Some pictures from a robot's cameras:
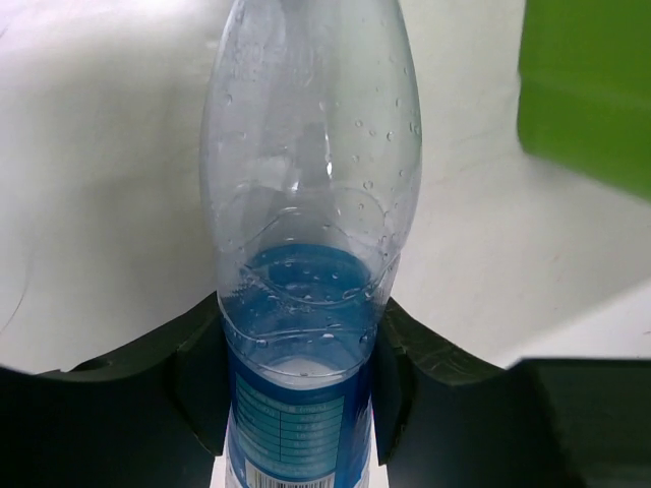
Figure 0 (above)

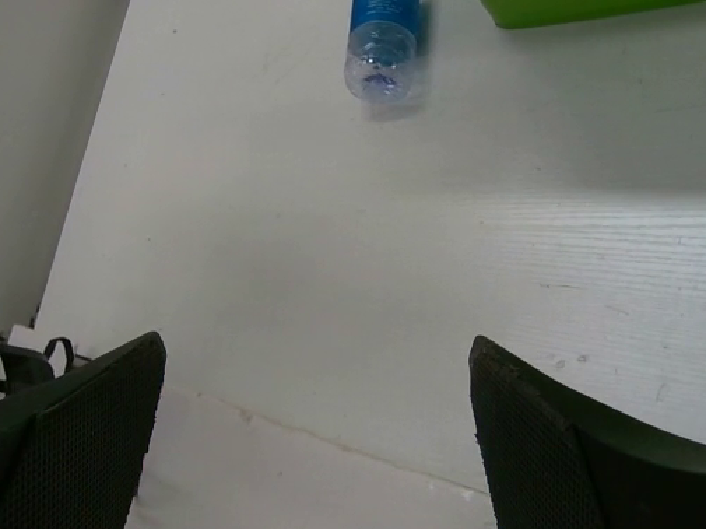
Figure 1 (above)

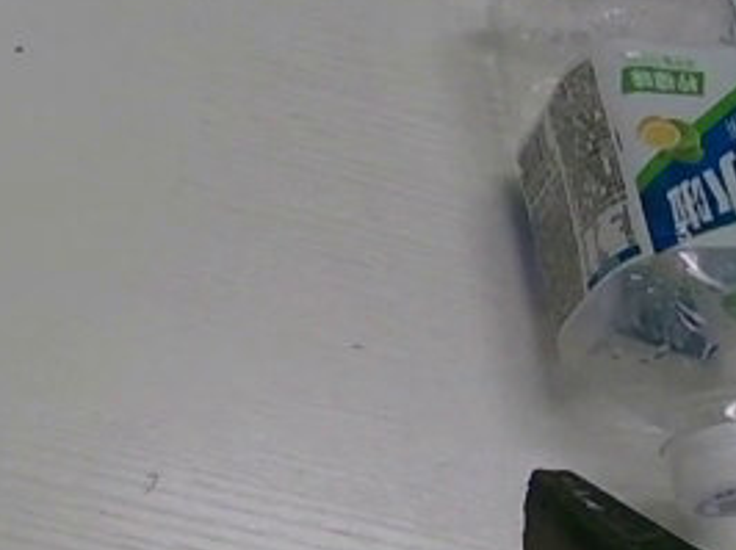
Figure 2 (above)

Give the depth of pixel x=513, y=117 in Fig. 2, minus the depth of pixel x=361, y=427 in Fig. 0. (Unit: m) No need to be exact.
0.26
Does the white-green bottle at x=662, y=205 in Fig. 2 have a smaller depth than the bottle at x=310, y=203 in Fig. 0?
No.
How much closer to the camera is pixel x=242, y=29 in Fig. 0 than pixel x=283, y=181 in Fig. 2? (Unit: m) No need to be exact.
0.23
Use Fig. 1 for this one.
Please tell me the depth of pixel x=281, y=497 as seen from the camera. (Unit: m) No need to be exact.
0.48
